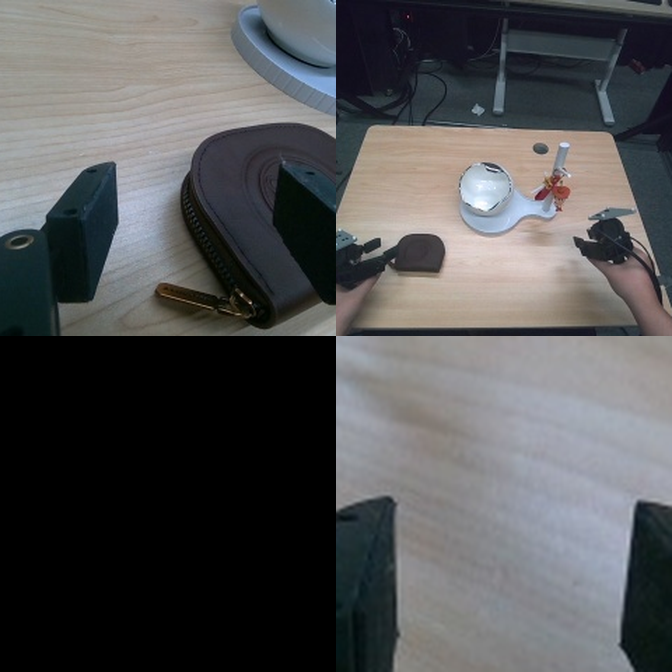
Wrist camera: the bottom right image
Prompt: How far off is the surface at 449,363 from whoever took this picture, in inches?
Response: around 7.9 in

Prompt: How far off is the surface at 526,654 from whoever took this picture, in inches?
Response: around 6.8 in

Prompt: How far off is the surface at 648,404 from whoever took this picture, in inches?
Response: around 7.9 in

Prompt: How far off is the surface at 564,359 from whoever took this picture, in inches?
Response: around 8.0 in

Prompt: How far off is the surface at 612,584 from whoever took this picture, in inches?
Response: around 7.1 in

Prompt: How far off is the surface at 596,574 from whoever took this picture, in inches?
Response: around 7.2 in

